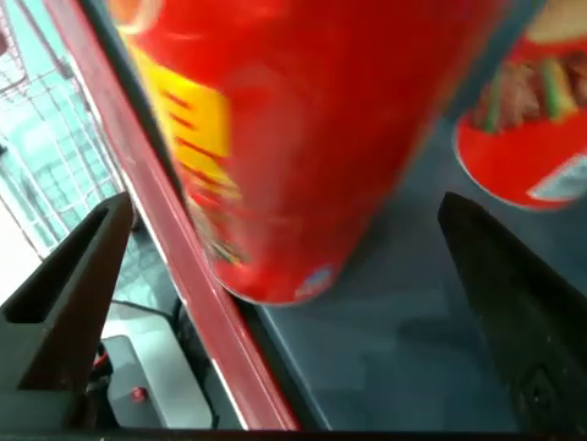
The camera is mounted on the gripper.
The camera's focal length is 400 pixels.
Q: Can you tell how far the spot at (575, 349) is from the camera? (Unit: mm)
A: Around 76 millimeters
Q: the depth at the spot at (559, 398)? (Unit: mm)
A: Around 78 millimeters
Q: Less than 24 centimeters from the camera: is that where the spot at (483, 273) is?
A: Yep
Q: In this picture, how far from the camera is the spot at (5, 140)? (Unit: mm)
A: Around 1128 millimeters
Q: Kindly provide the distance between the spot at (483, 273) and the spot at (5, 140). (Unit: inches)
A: Around 55.2 inches
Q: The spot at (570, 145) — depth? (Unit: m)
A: Around 0.160 meters
